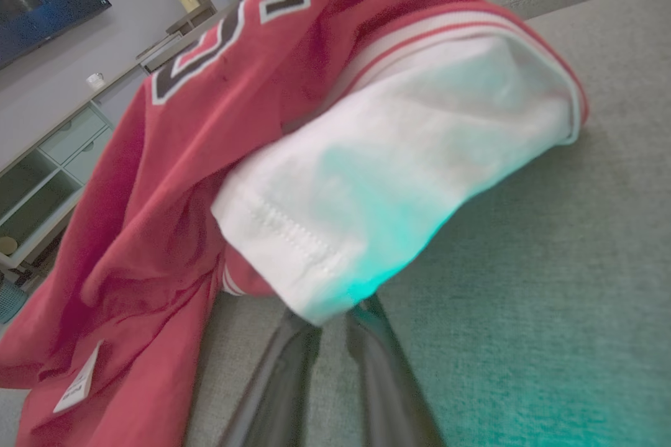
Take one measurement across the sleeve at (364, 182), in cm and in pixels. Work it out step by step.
Actual size ≈ 10.5 cm
Edges: (255, 269), (531, 51)
Apparent size = √((531 - 255)² + (269 - 51)²) = 352 px
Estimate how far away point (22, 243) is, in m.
1.58
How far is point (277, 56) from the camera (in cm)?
10.2
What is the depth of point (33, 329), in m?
0.16
